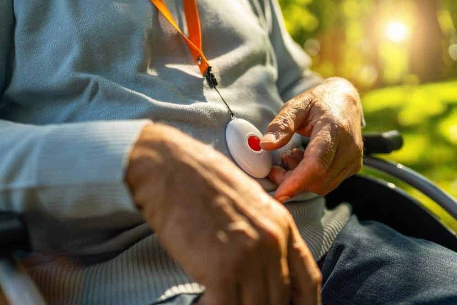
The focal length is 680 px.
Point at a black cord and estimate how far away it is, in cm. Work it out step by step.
Pixel: (225, 103)
Opposite edges: (215, 87), (234, 117)
Size in pixels = sqrt((234 - 215)^2 + (117 - 87)^2) = 36 px
Physical size: about 3.2 cm
Depth = focal length * physical size / size in pixels = 680 * 3.2 / 36 = 60.4 cm
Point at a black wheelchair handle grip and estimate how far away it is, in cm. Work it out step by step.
Pixel: (382, 142)
Opposite edges: (363, 144), (402, 140)
Size in pixels = sqrt((402 - 363)^2 + (144 - 140)^2) = 39 px
Physical size: about 4.2 cm
Depth = focal length * physical size / size in pixels = 680 * 4.2 / 39 = 73.2 cm
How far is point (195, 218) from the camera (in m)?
0.438
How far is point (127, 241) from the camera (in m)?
0.553
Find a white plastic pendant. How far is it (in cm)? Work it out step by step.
Pixel: (247, 148)
Opposite edges: (231, 120), (264, 177)
Size in pixels = sqrt((264 - 231)^2 + (177 - 120)^2) = 66 px
Physical size: about 5.8 cm
Depth = focal length * physical size / size in pixels = 680 * 5.8 / 66 = 59.8 cm
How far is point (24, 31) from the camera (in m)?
0.573
